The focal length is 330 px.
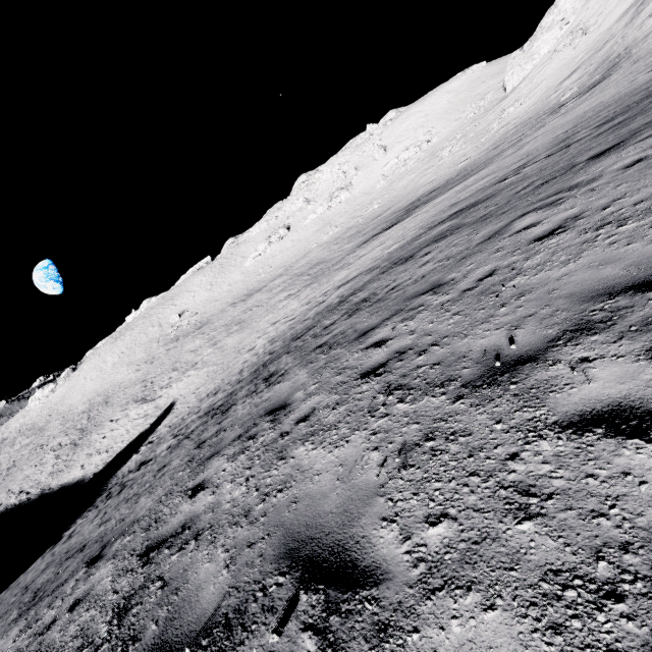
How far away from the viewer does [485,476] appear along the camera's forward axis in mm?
2475

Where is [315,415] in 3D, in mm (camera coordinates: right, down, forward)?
(-169, 1409, 5152)

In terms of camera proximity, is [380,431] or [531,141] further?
[531,141]

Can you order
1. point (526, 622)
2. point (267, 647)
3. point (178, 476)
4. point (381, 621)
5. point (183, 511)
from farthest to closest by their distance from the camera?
1. point (178, 476)
2. point (183, 511)
3. point (267, 647)
4. point (381, 621)
5. point (526, 622)

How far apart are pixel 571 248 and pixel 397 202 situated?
44.2 metres

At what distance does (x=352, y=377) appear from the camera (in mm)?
5559

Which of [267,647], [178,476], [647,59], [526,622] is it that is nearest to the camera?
[526,622]

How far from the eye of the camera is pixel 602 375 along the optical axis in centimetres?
266

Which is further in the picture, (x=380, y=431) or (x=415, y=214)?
(x=415, y=214)

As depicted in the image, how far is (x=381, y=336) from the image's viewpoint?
6469mm

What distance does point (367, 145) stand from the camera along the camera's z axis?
7119 cm

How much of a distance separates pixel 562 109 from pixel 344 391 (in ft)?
116

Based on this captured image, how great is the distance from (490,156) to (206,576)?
37.2 meters

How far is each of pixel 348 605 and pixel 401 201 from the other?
47.1 metres

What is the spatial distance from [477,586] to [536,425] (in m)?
1.29

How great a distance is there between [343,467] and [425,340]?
2.48 metres

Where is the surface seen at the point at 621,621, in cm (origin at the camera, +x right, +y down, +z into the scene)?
(134, 134, 148)

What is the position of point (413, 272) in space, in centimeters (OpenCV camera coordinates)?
(267, -164, 998)

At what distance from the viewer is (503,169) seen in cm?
1734

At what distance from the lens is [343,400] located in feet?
16.3

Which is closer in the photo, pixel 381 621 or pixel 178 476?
pixel 381 621

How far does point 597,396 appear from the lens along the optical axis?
8.29ft

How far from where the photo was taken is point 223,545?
3672 millimetres
